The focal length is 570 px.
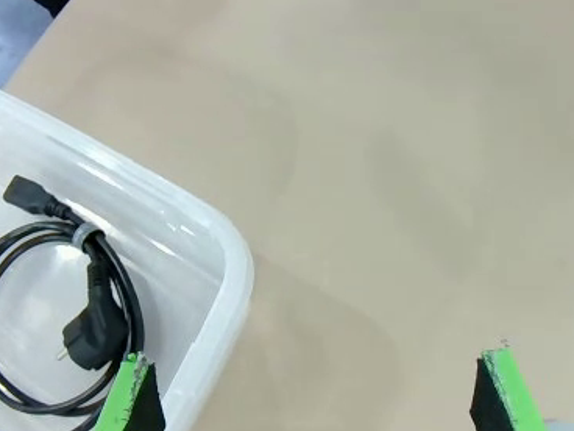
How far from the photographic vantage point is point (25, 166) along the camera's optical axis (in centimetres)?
42.8

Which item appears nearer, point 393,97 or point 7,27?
point 393,97

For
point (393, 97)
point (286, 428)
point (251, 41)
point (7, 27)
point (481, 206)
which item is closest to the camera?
point (286, 428)

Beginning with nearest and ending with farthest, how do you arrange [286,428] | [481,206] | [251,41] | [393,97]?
1. [286,428]
2. [481,206]
3. [393,97]
4. [251,41]

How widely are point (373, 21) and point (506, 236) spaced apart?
203 millimetres

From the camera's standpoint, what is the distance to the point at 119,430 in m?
0.11

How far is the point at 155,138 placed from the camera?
0.43m

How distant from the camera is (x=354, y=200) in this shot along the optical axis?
15.49 inches

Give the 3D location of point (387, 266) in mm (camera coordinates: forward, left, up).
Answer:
(375, -68, -34)

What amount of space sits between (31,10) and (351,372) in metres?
1.83

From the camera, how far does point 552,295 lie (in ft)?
1.15

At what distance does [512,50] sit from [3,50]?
5.761ft

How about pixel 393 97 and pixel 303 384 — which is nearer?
pixel 303 384

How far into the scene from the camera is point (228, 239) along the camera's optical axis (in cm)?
28.1

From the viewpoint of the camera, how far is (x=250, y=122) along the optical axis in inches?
16.73

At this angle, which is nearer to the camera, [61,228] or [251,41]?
[61,228]

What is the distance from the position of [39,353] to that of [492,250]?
33.4cm

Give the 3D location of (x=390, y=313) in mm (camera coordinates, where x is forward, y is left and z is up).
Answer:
(366, -68, -65)

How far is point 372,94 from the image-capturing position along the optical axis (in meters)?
0.42

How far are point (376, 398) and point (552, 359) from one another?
121mm

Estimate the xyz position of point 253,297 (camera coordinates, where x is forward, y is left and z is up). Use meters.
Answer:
(0.382, 0.023, -0.056)

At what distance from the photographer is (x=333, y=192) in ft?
1.30

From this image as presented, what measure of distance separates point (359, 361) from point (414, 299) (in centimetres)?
5.5
